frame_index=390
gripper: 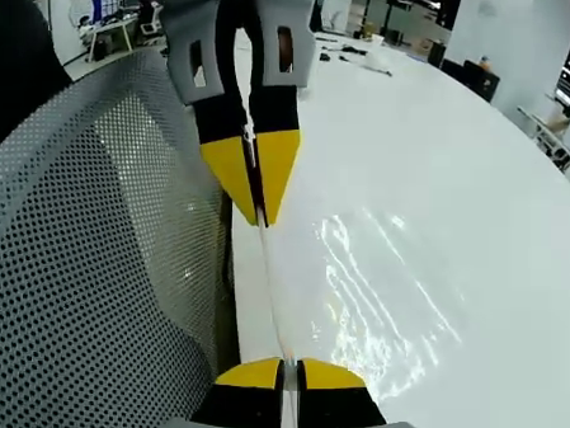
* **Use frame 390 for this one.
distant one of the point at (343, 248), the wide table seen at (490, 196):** The wide table seen at (490, 196)
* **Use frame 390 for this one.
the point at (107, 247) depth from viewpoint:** 14 centimeters
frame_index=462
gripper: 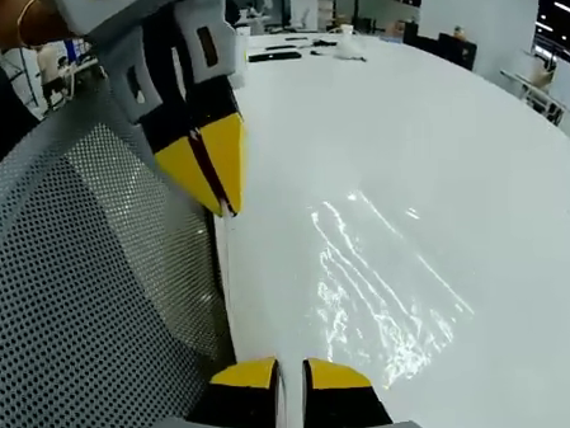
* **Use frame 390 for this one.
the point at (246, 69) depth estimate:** 58 centimeters
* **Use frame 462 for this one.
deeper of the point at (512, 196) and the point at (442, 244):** The point at (512, 196)
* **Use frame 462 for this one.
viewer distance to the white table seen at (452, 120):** 44 centimeters
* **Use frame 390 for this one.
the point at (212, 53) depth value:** 9 centimeters
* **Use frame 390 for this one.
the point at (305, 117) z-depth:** 41 centimeters
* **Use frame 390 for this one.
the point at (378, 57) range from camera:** 75 centimeters
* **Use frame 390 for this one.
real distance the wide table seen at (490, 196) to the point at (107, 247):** 50 centimeters
